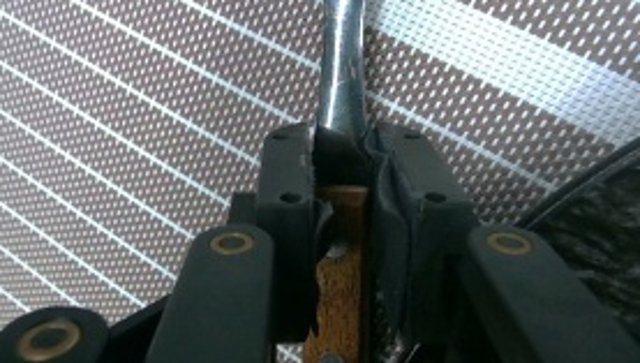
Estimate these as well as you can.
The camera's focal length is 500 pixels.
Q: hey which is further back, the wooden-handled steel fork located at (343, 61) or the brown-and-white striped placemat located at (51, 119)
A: brown-and-white striped placemat
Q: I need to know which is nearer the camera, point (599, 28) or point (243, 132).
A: point (599, 28)
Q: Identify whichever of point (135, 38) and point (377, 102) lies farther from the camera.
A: point (135, 38)
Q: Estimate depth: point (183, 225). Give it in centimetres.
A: 12.5
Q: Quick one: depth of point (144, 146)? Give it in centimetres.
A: 12.5
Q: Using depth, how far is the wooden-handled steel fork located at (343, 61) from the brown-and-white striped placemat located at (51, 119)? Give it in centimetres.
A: 8.6
